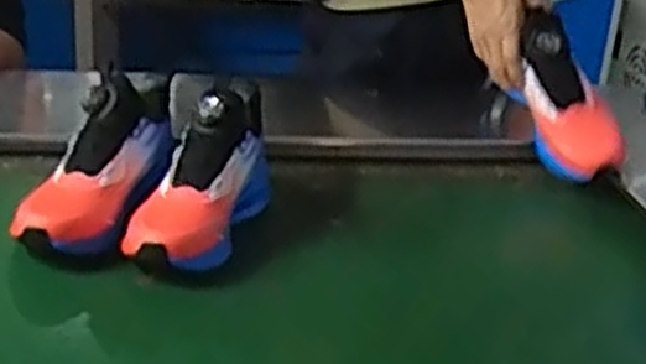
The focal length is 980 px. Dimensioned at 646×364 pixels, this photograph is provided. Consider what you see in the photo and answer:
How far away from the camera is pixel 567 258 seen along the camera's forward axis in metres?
1.122

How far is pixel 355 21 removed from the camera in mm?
1457

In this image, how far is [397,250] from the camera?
1.148m

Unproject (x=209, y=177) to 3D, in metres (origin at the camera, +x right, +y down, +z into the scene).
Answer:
(-0.108, -0.004, 0.944)

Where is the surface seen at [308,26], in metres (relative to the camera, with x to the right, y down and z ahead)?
(-0.022, -0.246, 1.555)

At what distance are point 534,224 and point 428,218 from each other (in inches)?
4.82

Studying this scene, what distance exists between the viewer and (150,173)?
98.2 cm

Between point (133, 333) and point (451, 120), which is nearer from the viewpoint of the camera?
point (133, 333)

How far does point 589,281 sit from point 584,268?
0.054 ft

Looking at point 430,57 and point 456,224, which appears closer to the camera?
point 456,224

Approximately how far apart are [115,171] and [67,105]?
47.9cm

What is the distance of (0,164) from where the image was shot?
3.613ft

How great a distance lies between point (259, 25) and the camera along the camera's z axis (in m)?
1.693

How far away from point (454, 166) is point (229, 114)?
13.41 inches

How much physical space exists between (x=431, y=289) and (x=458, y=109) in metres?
0.366

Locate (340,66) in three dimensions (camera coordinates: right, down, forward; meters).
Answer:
(0.028, -0.177, 1.500)

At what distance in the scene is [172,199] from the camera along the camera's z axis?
0.920 m

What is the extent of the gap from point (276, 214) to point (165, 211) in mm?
188

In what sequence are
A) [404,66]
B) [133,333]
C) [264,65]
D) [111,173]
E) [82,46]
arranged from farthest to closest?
[82,46] → [264,65] → [404,66] → [111,173] → [133,333]

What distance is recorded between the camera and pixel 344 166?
116.2 centimetres

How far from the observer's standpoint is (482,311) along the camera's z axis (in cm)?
114.1

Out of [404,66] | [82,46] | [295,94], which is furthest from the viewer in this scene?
[82,46]

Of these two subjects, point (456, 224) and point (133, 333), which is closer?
point (133, 333)
